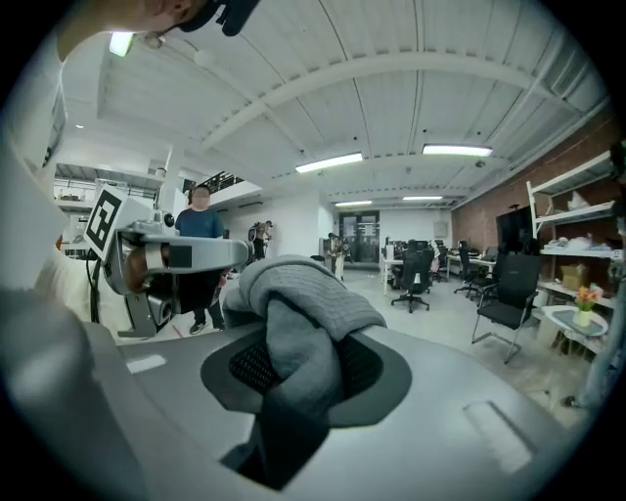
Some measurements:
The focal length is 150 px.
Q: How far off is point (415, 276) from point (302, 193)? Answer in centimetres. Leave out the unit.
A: 399.7
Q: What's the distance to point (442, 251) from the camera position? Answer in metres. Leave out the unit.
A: 3.727
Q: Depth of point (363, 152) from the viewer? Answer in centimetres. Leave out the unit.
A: 256.3
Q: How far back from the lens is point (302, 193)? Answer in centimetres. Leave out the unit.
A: 475.2
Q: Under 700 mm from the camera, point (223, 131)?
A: No.
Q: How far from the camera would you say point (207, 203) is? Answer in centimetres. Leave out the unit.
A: 155.6
